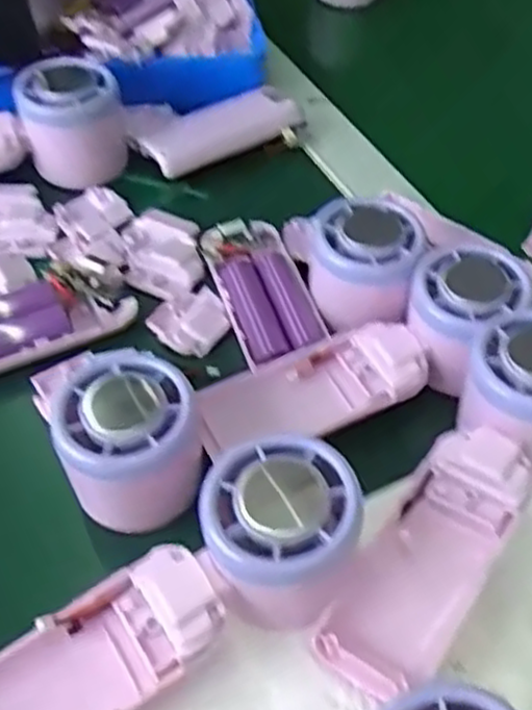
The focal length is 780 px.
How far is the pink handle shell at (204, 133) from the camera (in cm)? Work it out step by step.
Endpoints: (133, 144), (303, 118)
Actual size ≈ 10.7 cm
Size in pixels = √((303 - 133)² + (144 - 118)²) = 172 px
Distance from the camera = focal length × actual size / size in pixels = 780 × 10.7 / 172 = 48.5 cm
